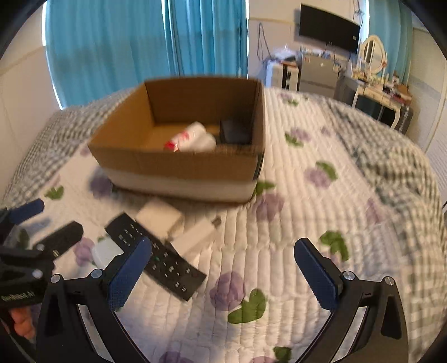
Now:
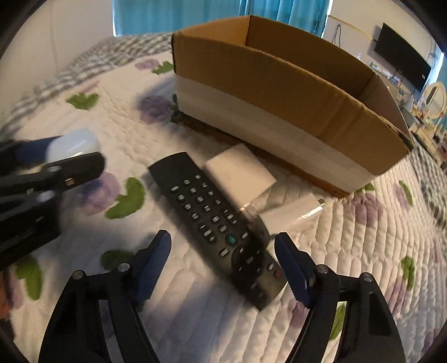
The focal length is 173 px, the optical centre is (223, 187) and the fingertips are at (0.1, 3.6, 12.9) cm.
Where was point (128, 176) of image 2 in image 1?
[97, 236]
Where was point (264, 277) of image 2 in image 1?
[184, 278]
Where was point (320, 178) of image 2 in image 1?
[214, 199]
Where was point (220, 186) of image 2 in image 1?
[146, 228]
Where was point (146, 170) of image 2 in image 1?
[104, 230]
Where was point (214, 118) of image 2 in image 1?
[132, 185]
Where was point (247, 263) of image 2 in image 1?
[170, 271]
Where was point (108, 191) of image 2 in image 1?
[88, 249]
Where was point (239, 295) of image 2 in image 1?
[174, 293]
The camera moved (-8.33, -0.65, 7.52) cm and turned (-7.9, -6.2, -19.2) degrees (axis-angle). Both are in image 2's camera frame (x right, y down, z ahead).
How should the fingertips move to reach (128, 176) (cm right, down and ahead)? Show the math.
Same point in image 1: (97, 236)
Lens distortion: too large to triangulate
Estimated depth ≈ 14.6 cm
Right of the camera ≈ -9.1 cm
Down from the camera ≈ -1.0 cm
From the fingertips = (right, down, depth) - fingertips = (-9.1, -1.0, 14.6) - (0.1, 3.6, 12.9) = (-9.2, -4.6, 1.7) cm
Would closing now pinch that exact spot? no
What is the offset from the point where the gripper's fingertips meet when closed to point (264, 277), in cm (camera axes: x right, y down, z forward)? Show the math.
Same point in image 1: (184, 278)
Lens distortion: too large to triangulate
Estimated depth ≈ 11.5 cm
Right of the camera ≈ 3.1 cm
Down from the camera ≈ 6.8 cm
From the fingertips = (right, down, depth) - fingertips = (3.1, 6.8, 11.5) - (0.1, 3.6, 12.9) = (3.0, 3.2, -1.4) cm
Would closing now pinch that exact spot? no
